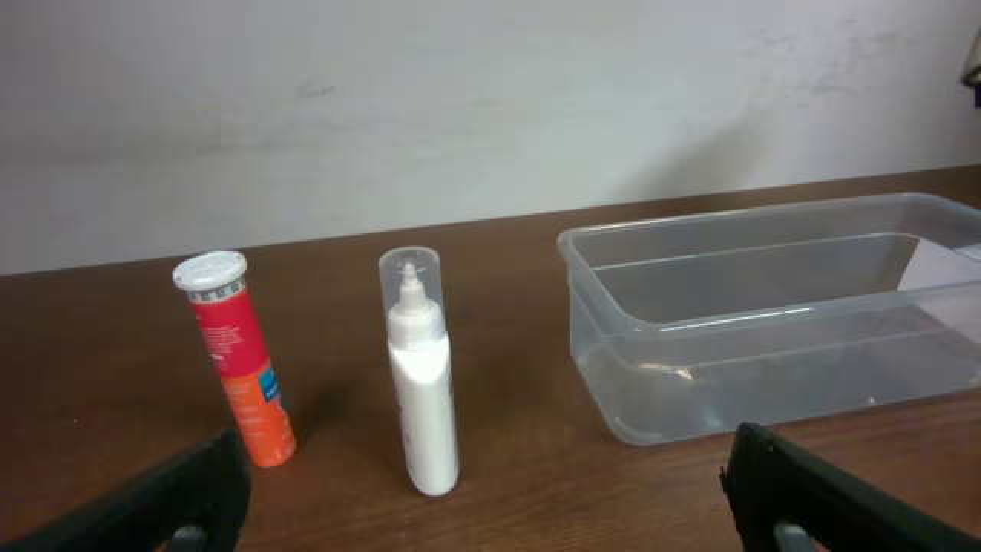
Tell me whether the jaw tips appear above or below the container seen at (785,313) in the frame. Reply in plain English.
The jaw tips appear below the container seen at (785,313) in the frame.
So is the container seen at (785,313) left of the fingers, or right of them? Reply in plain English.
To center on the container seen at (785,313), the arm must translate right.
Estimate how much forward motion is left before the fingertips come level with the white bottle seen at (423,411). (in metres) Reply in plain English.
The gripper's remaining advance to be level with the white bottle seen at (423,411) is 0.126 metres.
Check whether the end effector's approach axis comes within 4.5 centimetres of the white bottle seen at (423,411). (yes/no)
No
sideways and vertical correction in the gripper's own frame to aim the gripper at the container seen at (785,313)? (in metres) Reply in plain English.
Aligning the claw with the container seen at (785,313) in gripper coordinates takes 0.160 metres to the right and 0.064 metres down.
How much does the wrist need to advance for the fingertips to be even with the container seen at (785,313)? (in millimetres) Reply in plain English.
Only counting the approach direction, the container seen at (785,313) is forward of the fingertip plane by 162 millimetres.
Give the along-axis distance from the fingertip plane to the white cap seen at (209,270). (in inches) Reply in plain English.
In the pointing direction, the distance still to close between the jaws and the white cap seen at (209,270) is 6.1 inches.
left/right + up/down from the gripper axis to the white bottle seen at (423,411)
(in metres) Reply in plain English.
The in-plane displacement from the gripper axis to the white bottle seen at (423,411) amounts to 0.034 metres to the left and 0.100 metres down.
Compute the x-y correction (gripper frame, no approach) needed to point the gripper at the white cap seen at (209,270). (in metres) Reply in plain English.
To center the white cap seen at (209,270) on the tool axis, the gripper moves 0.142 metres to the left and 0.035 metres down.
